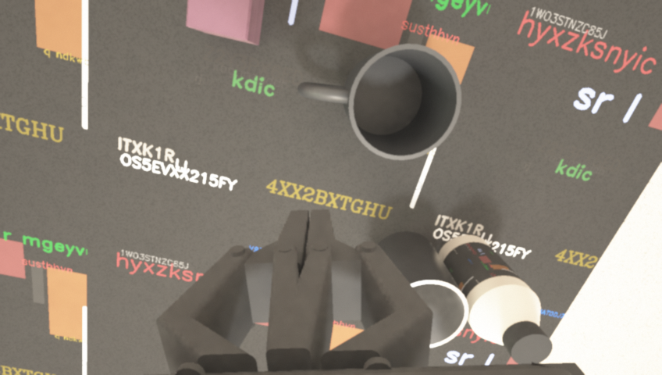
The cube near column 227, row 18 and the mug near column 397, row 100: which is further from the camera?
The mug
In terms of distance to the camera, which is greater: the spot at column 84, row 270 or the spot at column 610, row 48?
The spot at column 84, row 270
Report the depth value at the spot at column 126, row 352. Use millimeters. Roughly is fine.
382 millimetres
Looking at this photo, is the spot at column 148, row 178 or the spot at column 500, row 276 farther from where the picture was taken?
The spot at column 148, row 178
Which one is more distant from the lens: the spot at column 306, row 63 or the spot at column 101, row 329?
The spot at column 101, row 329
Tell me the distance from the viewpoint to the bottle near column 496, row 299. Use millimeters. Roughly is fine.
251 millimetres
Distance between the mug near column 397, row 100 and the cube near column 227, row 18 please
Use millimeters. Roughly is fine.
151 millimetres
